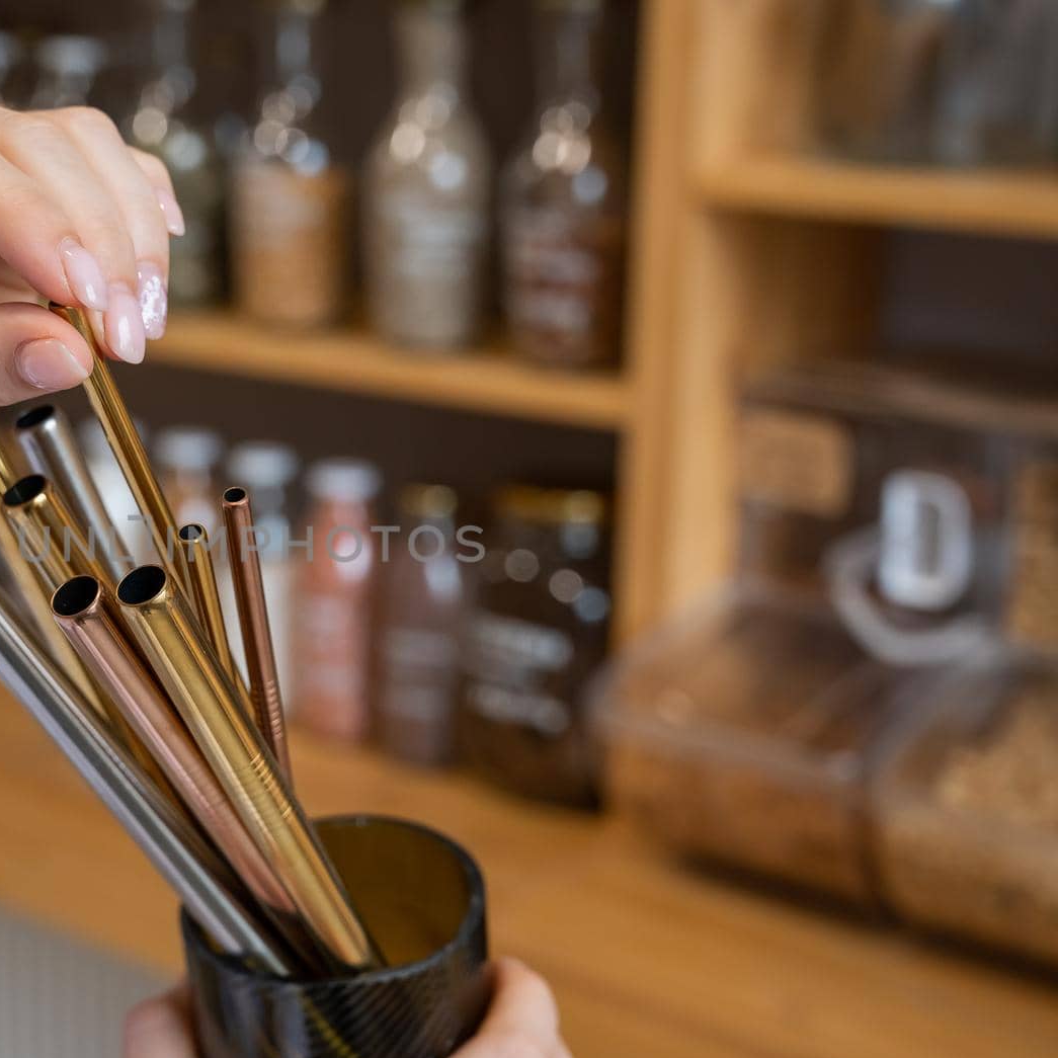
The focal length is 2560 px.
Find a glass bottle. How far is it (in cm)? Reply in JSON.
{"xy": [537, 645], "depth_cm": 131.6}
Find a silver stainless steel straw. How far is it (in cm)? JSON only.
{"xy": [90, 748], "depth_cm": 57.3}
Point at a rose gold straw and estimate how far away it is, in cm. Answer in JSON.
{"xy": [256, 624], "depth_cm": 58.3}
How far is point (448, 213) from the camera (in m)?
1.314
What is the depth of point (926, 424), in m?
1.194
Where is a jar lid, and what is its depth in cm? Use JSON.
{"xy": [552, 504], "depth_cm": 131.1}
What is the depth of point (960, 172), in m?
1.127
